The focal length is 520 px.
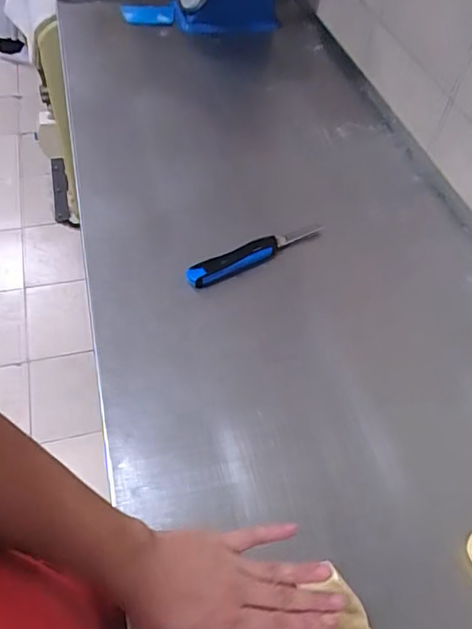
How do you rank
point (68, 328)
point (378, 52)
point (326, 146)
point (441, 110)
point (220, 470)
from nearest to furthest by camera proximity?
point (220, 470), point (441, 110), point (326, 146), point (378, 52), point (68, 328)

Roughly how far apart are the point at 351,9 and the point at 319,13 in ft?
0.412

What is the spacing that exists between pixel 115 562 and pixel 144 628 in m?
0.059

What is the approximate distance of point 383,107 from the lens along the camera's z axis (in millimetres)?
1084

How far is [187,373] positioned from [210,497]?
16.2cm

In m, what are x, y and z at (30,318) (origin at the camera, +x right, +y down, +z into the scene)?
(-0.698, 0.013, 1.741)

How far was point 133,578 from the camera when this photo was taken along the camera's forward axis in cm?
40.2

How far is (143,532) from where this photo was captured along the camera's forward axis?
42.9 centimetres

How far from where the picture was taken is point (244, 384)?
0.655 m

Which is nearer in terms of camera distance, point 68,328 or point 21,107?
point 68,328

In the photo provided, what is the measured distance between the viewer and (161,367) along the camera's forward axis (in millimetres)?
661

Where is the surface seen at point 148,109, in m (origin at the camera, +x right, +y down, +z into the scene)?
(-0.176, -0.413, 1.033)

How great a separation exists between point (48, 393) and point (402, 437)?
1.226m

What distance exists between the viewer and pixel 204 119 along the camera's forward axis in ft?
3.455

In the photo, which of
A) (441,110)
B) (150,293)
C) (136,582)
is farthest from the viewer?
(441,110)

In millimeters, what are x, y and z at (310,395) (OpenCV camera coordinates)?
(93, 102, 648)

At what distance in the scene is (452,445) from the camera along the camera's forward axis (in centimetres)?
64.5

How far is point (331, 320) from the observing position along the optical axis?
717 mm

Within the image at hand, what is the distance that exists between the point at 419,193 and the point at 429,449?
507 mm

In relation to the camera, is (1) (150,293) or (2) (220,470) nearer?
(2) (220,470)

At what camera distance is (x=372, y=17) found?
117.5 cm

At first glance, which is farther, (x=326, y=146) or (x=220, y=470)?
(x=326, y=146)

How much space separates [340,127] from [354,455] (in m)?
0.688
